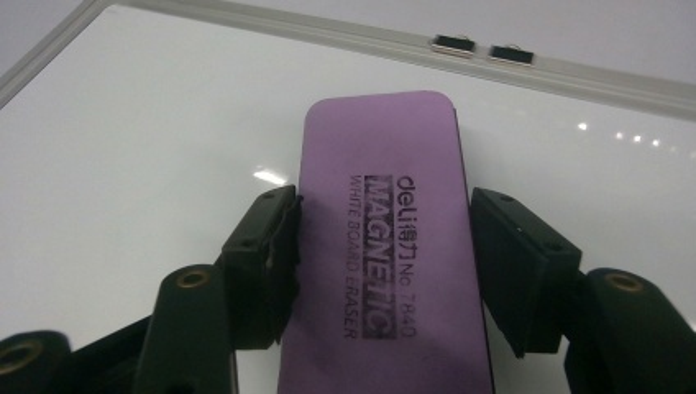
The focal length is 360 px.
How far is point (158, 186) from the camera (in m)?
0.15
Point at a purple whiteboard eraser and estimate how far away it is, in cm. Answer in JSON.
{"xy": [384, 335], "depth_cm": 7.7}
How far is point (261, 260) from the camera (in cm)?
6.8
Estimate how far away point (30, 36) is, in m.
0.23
